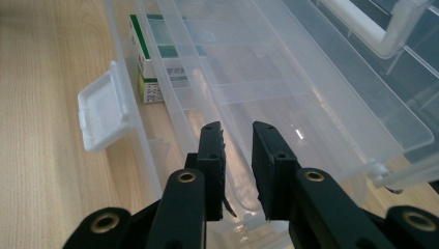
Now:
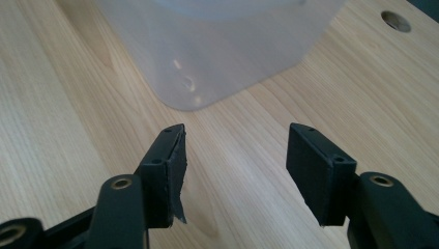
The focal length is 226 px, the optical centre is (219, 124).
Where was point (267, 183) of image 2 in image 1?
out of view
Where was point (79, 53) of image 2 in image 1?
[106, 197]
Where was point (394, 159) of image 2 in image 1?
out of view
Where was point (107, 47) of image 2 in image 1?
[130, 191]
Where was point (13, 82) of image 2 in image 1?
[48, 225]
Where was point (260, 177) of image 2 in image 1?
out of view
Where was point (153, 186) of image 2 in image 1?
on the gripper
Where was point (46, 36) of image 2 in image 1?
[85, 176]
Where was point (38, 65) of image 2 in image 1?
[72, 208]
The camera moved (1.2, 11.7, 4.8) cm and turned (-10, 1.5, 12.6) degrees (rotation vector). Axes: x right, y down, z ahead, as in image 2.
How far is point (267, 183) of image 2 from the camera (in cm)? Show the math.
In image 1: out of view, so can't triangulate
Depth ~ 16.9 cm
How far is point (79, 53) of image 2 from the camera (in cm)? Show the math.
In image 1: (106, 197)
Lens distortion: small
Corrected for the turn = (106, 197) rotated by (10, -1.5, -12.6) degrees = (118, 179)
Parallax in y = 179 - 53 = 126 px
Pixels from centre = 179 - 124 = 55 px
Depth = (focal length * move down - pixels from centre * move ahead) / parallax = (226 * 11.7 - 55 * 4.8) / 126 = (2644.2 - 264) / 126 = 2380.2 / 126 = 18.9 cm
